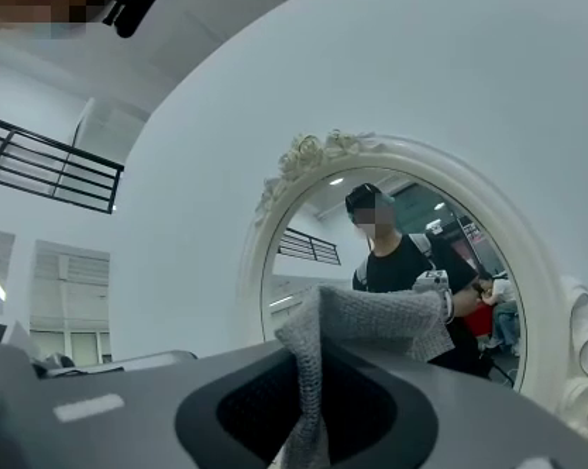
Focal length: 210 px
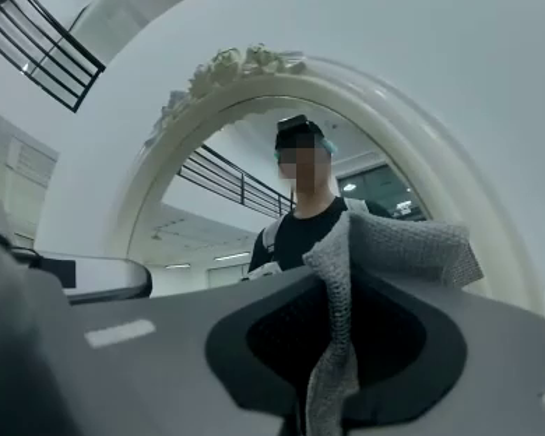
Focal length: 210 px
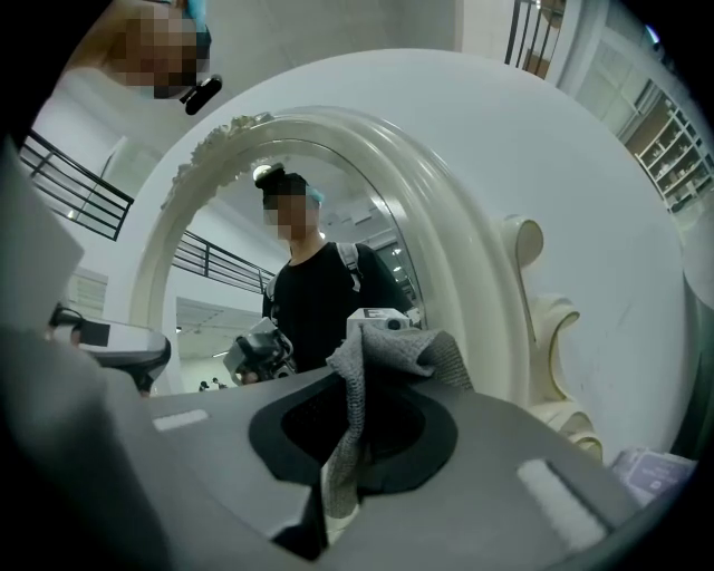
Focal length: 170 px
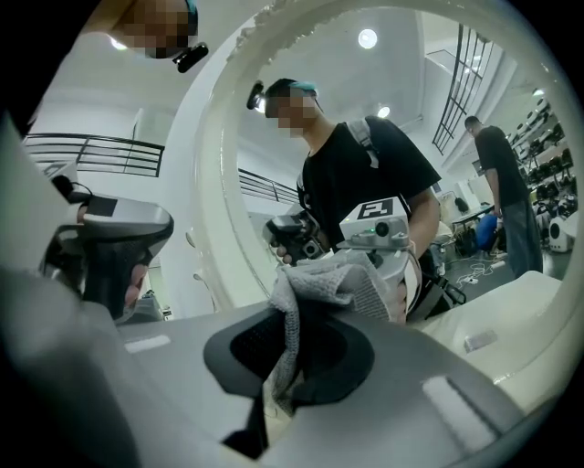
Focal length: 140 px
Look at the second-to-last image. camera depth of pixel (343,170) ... 182 mm
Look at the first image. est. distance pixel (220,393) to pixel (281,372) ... 31 mm
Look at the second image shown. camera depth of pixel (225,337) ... 62 mm
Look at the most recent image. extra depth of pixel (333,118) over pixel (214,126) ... 3431 mm
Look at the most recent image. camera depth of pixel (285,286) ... 92 mm
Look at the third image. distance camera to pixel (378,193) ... 148 mm
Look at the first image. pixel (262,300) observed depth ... 452 mm
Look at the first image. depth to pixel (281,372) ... 80 mm
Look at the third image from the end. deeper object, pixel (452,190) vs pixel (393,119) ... Pixel (393,119)
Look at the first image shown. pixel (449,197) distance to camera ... 269 mm
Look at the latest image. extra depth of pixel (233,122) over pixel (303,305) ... 109 mm
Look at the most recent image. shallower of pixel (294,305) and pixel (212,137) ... Pixel (294,305)
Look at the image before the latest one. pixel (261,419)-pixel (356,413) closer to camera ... Pixel (261,419)
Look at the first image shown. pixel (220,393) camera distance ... 56 mm
